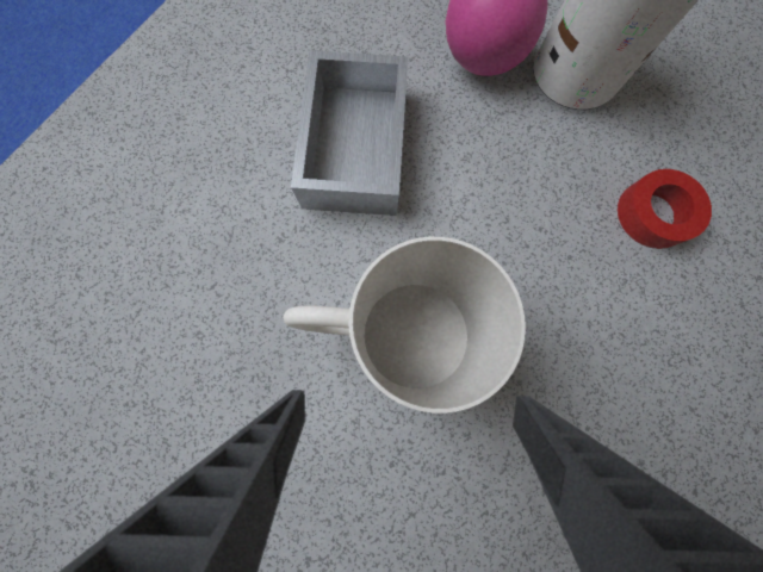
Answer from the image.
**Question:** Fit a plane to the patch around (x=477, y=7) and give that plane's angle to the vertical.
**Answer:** 41°.

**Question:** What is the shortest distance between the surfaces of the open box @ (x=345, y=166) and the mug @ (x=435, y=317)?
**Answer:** 5.5 centimetres.

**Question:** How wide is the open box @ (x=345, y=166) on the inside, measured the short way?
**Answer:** 6.0 centimetres.

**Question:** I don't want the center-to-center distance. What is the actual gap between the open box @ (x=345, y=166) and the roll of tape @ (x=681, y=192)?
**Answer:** 17.4 centimetres.

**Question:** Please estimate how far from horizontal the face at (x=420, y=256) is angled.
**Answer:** 89°.

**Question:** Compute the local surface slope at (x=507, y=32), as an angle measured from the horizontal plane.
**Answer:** 62°.

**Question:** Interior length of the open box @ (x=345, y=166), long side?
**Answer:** 9.8 centimetres.

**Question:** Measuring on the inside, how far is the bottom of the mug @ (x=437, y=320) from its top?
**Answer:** 9.6 centimetres.

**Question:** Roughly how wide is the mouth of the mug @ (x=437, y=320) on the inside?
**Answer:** 7.7 centimetres.

